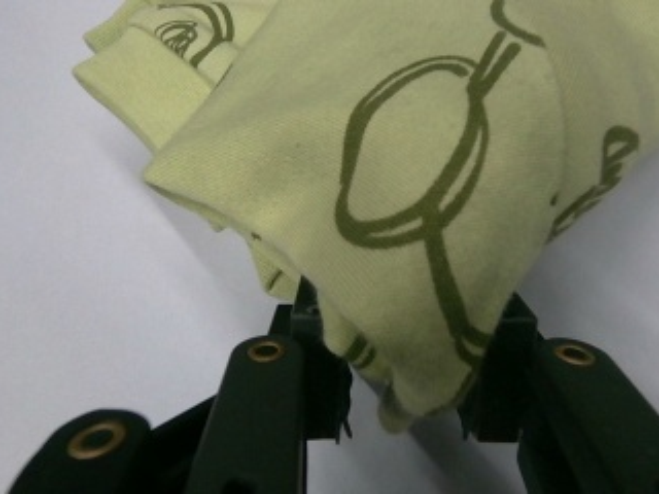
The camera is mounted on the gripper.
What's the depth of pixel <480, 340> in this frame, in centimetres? 5.8
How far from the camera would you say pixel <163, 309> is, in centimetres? 12.4
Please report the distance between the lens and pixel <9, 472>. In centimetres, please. 11.7
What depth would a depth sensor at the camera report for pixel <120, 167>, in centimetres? 14.3
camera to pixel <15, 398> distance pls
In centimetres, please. 12.4
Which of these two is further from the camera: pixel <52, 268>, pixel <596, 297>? pixel <52, 268>
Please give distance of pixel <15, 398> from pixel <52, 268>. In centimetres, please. 3.6
